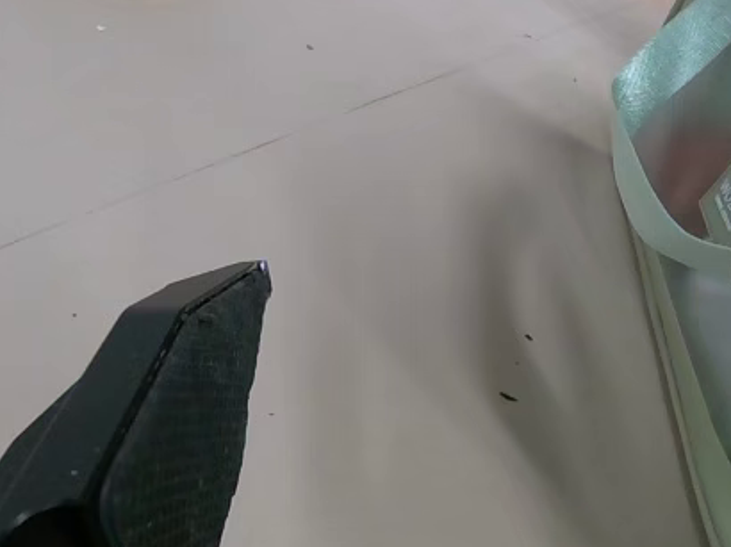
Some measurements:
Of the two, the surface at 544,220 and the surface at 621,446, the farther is the surface at 544,220.
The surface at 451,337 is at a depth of 0.258 meters.
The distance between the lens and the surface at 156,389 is 0.070 meters.
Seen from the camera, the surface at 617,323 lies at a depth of 0.277 meters.
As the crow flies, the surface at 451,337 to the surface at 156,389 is 0.195 meters.
